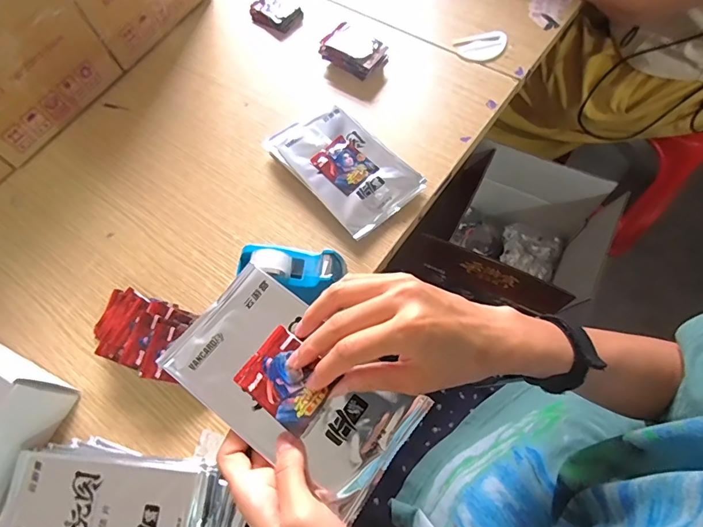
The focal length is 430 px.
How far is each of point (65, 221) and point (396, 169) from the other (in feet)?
1.373

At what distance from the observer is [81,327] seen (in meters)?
0.476

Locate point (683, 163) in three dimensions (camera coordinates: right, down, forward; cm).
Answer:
(75.9, -22.8, 97.8)

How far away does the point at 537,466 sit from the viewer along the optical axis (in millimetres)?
436

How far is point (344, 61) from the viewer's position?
0.584m

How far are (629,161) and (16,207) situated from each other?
5.100 feet

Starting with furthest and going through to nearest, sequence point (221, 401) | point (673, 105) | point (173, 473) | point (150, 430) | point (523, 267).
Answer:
point (523, 267), point (673, 105), point (150, 430), point (173, 473), point (221, 401)

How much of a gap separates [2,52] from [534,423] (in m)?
0.746

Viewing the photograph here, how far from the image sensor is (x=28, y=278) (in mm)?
508

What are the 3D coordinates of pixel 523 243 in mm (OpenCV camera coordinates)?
(480, -55, 1190)

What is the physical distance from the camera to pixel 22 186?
22.27 inches

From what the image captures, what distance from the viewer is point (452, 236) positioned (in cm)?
119.6

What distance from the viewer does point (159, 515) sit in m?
0.359

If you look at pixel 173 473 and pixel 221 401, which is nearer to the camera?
pixel 221 401

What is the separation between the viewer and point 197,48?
2.122ft

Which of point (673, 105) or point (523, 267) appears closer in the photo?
point (673, 105)

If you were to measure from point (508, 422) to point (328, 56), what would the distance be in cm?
53.0

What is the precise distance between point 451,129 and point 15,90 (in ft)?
1.773

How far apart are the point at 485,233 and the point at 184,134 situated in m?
0.887

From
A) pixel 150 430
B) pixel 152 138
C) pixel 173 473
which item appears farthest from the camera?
pixel 152 138

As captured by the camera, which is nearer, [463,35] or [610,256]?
[463,35]

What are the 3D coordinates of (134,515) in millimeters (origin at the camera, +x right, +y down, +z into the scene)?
(-183, 213, 361)

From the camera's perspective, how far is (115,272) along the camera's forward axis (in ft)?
1.645
